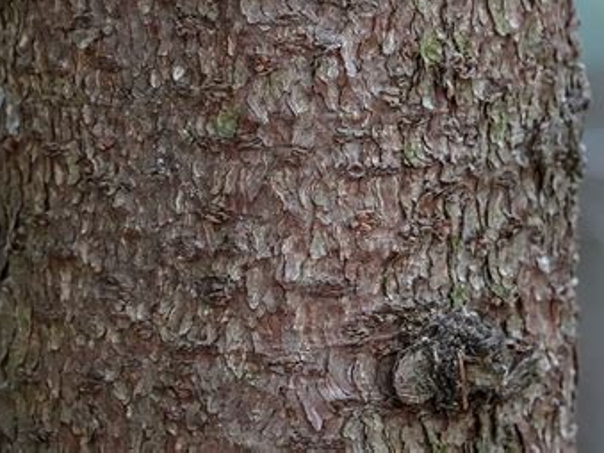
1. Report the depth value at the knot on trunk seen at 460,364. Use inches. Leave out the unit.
32.6
